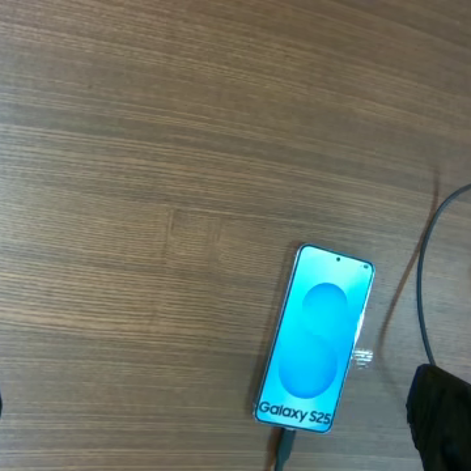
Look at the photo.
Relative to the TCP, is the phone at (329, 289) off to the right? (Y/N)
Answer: Y
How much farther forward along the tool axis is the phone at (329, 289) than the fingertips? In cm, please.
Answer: 21.7
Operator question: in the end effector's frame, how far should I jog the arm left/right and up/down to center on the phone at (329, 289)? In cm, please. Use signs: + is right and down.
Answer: 9.7, 11.6
